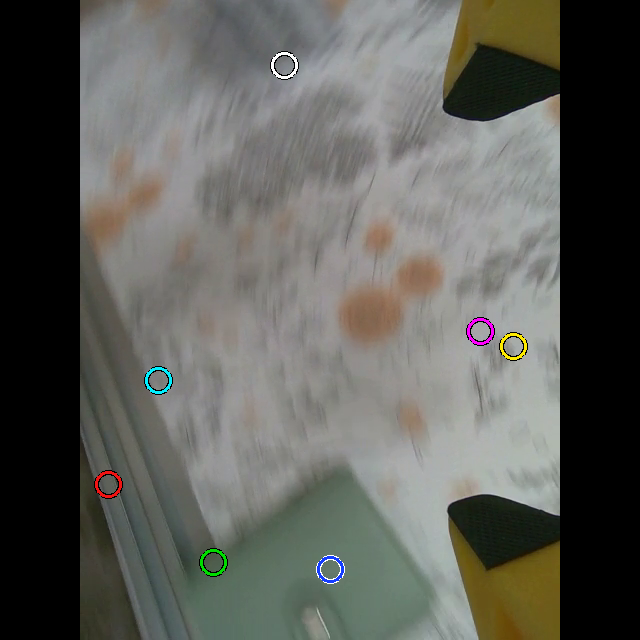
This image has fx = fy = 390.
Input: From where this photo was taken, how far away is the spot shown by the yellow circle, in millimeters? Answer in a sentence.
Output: In camera coordinates, the spot shown by the yellow circle has a depth of 226 mm.
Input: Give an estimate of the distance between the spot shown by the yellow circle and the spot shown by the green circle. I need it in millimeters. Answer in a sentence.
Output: A straight line from the spot shown by the yellow circle to the spot shown by the green circle would be 203 mm long.
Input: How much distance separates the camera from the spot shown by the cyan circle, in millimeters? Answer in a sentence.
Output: The camera sees the spot shown by the cyan circle at a depth of 250 mm.
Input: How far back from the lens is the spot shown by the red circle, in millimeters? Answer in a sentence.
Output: The camera is separated from the spot shown by the red circle by 233 mm.
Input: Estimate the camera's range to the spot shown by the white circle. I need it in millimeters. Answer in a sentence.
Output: The depth of the spot shown by the white circle is 337 mm.
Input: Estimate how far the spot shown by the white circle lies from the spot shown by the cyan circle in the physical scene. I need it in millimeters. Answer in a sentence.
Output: A straight line from the spot shown by the cyan circle to the spot shown by the white circle would be 284 mm long.
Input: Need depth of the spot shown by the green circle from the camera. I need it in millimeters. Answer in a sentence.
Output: Relative to the camera, the spot shown by the green circle sits at a depth of 202 mm.
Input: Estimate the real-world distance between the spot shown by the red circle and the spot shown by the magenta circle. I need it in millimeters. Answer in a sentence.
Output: The estimated distance from the spot shown by the magenta circle to the spot shown by the red circle is 242 mm.
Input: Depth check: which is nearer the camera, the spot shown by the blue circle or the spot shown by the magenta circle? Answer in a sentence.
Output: Of the spot shown by the blue circle and the spot shown by the magenta circle, the camera is closer to the spot shown by the blue circle.
